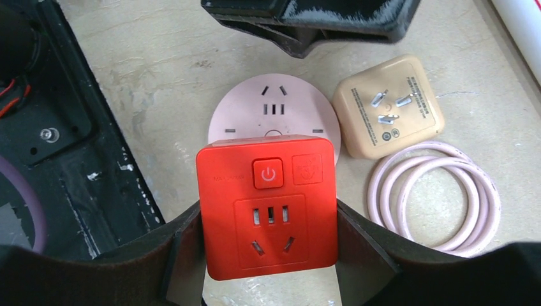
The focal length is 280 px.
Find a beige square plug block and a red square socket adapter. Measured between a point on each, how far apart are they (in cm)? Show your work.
Beige square plug block: at (386, 106), depth ≈ 17.5 cm
Red square socket adapter: at (267, 180), depth ≈ 12.3 cm
Offset in the image plane ≈ 8.5 cm
Depth offset = 17.5 - 12.3 = 5.2 cm
Straight-line distance = √(offset in the image plane² + depth offset²) = √(8.5² + 5.2²) = 10.0 cm
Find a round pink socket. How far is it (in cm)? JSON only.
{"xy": [273, 105], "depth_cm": 20.9}
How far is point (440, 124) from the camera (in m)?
0.17
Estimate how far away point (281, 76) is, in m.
0.21
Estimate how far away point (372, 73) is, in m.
0.18
